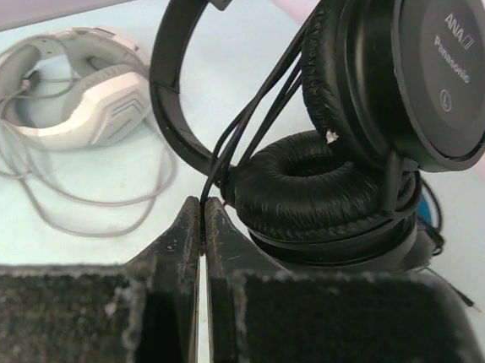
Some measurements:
**For alignment with the white headset @ column 107, row 102, what lateral step should the arm take, in millimetres?**
109 to the left

**Report the depth value at the white headset @ column 107, row 102. (Unit: millimetres) Digits only.**
414

**how far sideways is the straddled ear cup @ column 112, row 72 from the tool tip
(Unit: millimetres)**
106 to the left

